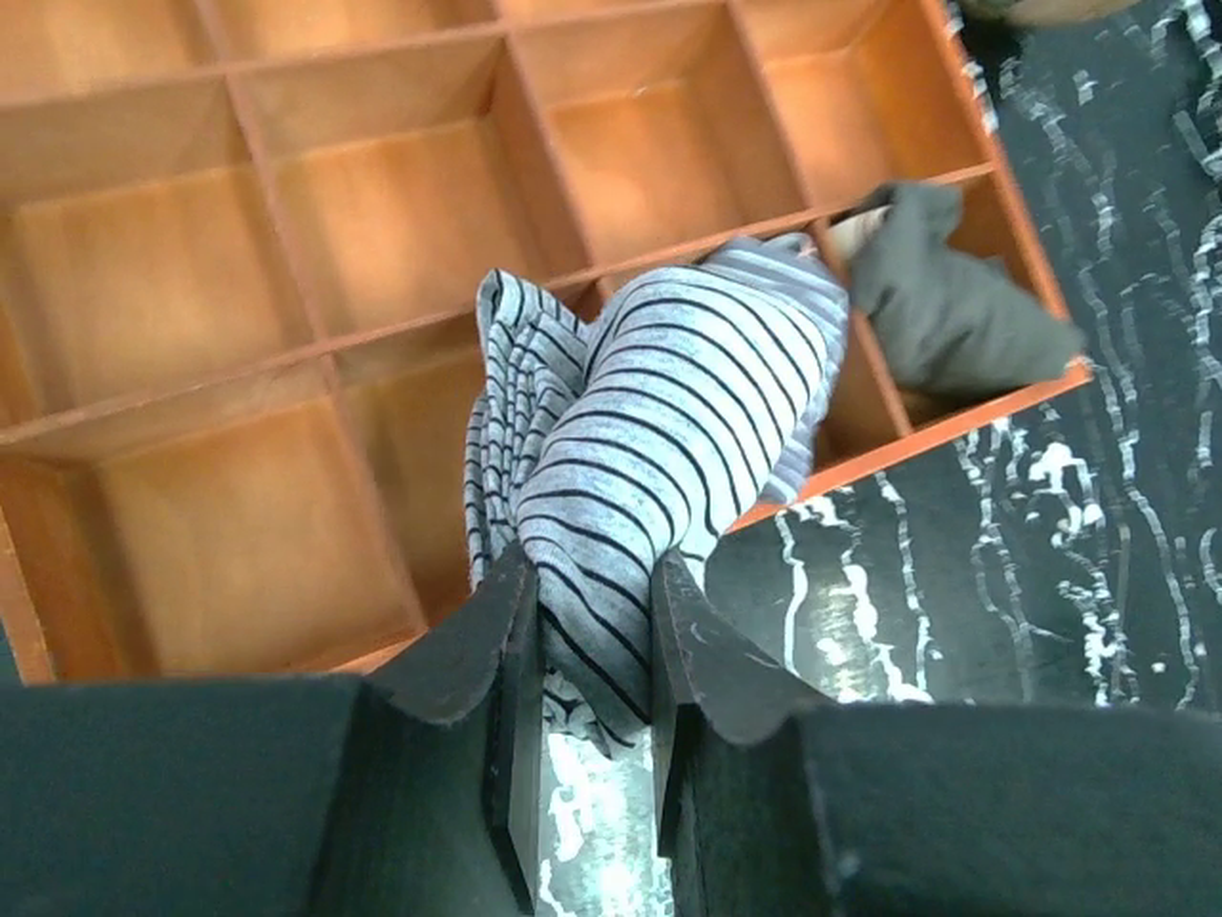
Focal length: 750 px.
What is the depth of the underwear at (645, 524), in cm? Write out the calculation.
True size ~ 9.8 cm
Edges: (628, 746), (666, 268)
Apparent size = sqrt((666 - 628)**2 + (746 - 268)**2) = 480 px
Distance from the camera = focal length * true size / apparent size = 750 * 9.8 / 480 = 15.3 cm
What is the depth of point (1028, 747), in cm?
3.3
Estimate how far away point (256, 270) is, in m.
0.24
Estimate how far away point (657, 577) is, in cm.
12.3
